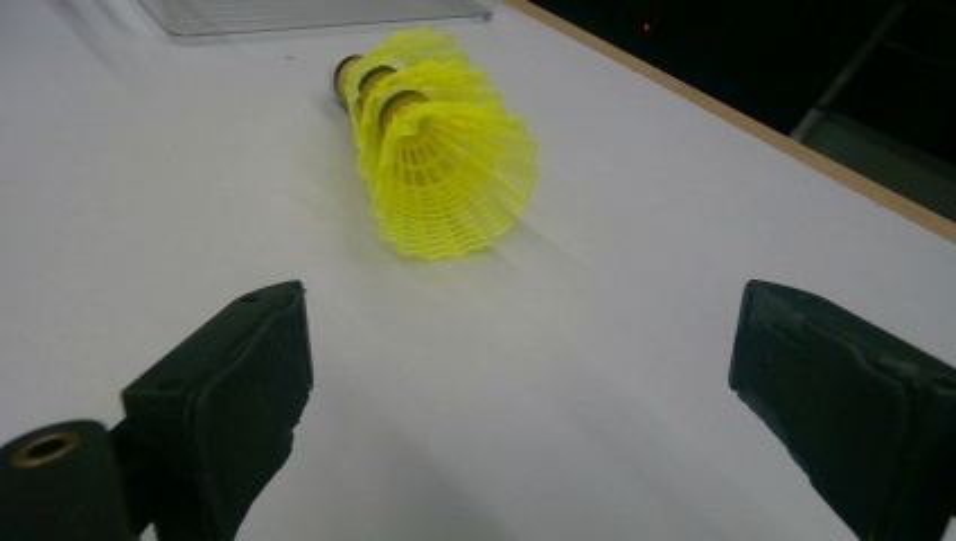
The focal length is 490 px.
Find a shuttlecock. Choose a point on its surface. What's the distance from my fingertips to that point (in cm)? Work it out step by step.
Where the fingertips would meet: pixel (515, 299), depth ≈ 11.2 cm
Shuttlecock: pixel (447, 149), depth ≈ 20.5 cm
Forward = object depth - fingertip depth = 20.5 - 11.2 = 9.3 cm
Right of the fingertips ≈ -2.1 cm
Down from the fingertips ≈ -5.7 cm
Total distance = √(forward² + right² + down²) = √(9.3² + (-2.1)² + (-5.7)²) = 11.1 cm
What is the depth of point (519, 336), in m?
0.176
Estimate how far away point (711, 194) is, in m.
0.282
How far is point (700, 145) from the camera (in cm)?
32.8
